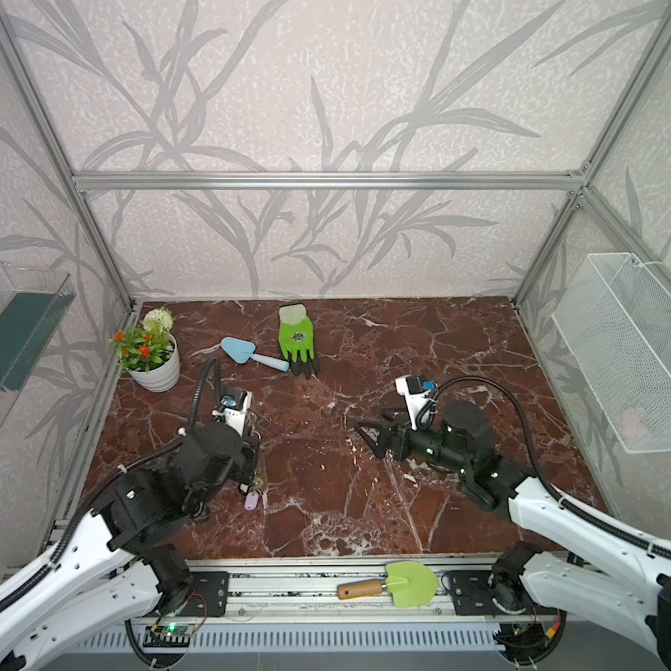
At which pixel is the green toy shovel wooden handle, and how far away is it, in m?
(412, 577), 0.760 m
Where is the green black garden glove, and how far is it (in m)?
(296, 327), 1.155 m
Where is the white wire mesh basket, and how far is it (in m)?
(653, 392), 0.778 m
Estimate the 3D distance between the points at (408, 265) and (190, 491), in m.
0.903
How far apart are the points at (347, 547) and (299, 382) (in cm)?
39.5
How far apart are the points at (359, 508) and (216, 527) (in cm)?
29.3
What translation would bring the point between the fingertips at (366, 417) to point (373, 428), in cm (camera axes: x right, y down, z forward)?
-0.2, -0.1, -9.1
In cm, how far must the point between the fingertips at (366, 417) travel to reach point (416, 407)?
11.0
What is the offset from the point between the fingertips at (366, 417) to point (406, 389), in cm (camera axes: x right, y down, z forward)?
5.9, -6.4, -7.2
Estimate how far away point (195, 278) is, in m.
1.210
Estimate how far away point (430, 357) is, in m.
1.101
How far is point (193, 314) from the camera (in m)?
1.208
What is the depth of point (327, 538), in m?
0.815
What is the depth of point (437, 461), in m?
0.684
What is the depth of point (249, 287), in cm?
124.8
